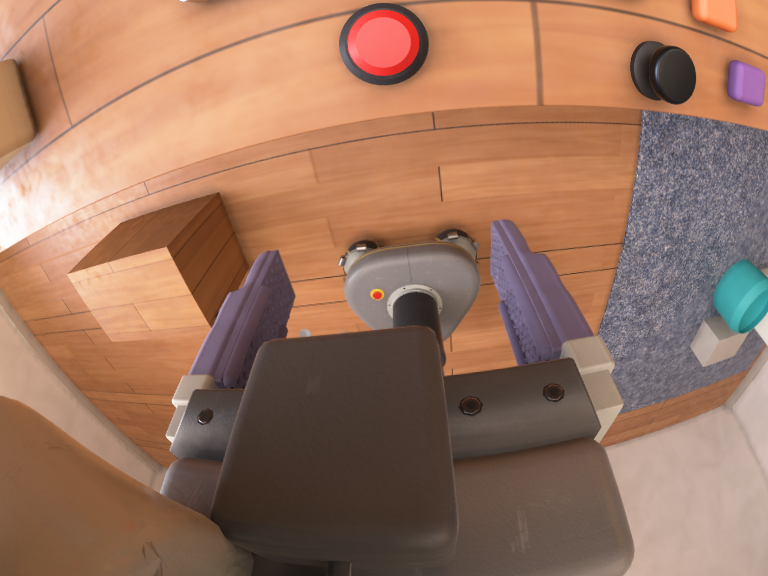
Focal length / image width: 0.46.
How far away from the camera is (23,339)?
179.8 centimetres

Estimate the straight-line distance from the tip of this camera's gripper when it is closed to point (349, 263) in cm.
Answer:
113.3

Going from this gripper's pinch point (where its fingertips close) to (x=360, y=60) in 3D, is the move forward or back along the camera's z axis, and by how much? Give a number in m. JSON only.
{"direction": "forward", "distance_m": 0.042}

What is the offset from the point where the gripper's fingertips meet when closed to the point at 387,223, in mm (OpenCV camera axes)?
(12, -237, 1181)

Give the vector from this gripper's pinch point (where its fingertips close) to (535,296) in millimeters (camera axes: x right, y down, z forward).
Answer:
(46, 15, -55)

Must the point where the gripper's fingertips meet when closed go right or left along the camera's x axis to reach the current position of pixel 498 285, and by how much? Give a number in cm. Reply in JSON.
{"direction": "right", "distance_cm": 4.7}

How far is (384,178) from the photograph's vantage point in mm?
1226

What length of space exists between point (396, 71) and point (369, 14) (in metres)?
0.04

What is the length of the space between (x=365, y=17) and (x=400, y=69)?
0.04 m

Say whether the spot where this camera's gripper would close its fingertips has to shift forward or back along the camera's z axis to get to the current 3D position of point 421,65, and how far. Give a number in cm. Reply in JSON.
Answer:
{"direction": "forward", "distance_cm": 6.5}

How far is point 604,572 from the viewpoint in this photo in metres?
0.03

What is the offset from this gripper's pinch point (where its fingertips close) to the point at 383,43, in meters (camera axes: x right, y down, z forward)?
(-0.001, -0.147, 0.033)

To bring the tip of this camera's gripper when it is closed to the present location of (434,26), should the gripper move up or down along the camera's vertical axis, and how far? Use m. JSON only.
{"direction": "up", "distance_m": 0.181}

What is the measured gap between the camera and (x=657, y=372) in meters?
1.95

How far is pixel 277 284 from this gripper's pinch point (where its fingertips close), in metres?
0.05

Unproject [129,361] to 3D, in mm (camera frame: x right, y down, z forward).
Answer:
(-1768, 511, 1953)

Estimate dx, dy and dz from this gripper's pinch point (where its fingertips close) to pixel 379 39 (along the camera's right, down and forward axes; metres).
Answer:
(-0.004, -0.150, 0.032)

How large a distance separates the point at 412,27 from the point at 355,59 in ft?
0.15

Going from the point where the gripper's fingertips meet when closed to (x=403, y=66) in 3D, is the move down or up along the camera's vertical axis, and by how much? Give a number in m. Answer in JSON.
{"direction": "up", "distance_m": 0.137}

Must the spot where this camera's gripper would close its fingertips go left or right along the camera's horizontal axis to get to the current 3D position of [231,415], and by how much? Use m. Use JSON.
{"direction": "left", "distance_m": 0.036}
